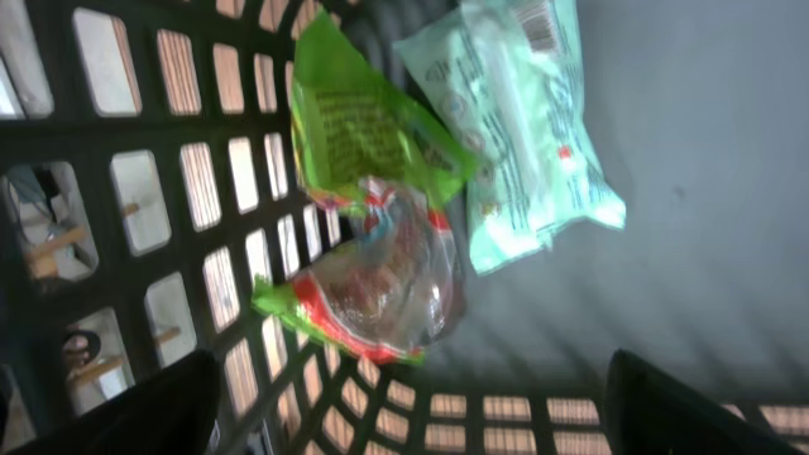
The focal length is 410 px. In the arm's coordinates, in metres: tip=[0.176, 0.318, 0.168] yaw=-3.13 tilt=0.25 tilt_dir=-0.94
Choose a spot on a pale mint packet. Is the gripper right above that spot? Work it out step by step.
Pale mint packet: pixel (525, 127)
Going straight down, the gripper lands at: (434, 253)
Gap right in the picture ≈ 0.038 m
Gap up in the picture ≈ 0.056 m
Picture right, in the arm's axes = (cos(yaw), sin(yaw)) = (cos(-3.13), sin(-3.13)) = (-1.000, -0.012)
Picture up, in the arm's axes = (-sin(yaw), cos(yaw)) = (0.012, -1.000)
Move = gap right × picture right + gap up × picture up = 0.038 × (-1.000, -0.012) + 0.056 × (0.012, -1.000) = (-0.037, -0.056) m
Goal = tip + move = (0.176, 0.318) + (-0.037, -0.056) = (0.139, 0.262) m
Length of the move = √((-0.037)² + (-0.056)²) = 0.067 m
Lined up (within 0.02 m)? 0.067 ≥ 0.02, so no
